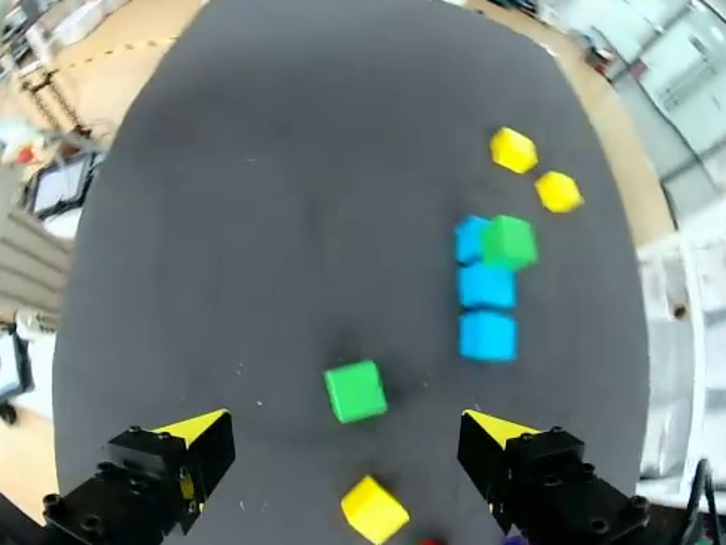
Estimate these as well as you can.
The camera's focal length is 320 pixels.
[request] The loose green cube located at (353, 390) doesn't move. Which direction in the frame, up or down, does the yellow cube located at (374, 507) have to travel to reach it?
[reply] Up.
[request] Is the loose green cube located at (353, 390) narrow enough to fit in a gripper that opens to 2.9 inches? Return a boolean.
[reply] True
